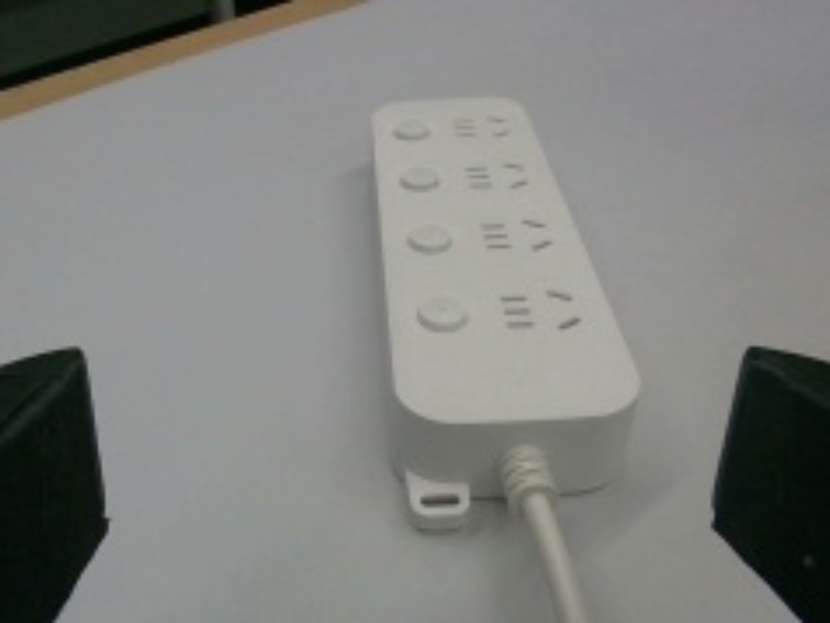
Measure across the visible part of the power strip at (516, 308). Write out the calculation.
True size ≈ 6.6 cm
Opposite edges: (390, 316), (607, 303)
Apparent size = √((607 - 390)² + (316 - 303)²) = 217 px
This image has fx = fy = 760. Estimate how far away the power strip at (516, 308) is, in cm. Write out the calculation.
Depth = focal length × true size / apparent size = 760 × 6.6 / 217 = 23.1 cm
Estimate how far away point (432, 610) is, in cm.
19.5
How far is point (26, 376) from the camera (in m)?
0.091
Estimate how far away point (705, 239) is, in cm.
30.7
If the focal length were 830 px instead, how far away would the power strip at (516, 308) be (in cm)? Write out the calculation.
Depth = focal length × true size / apparent size = 830 × 6.6 / 217 = 25.2 cm
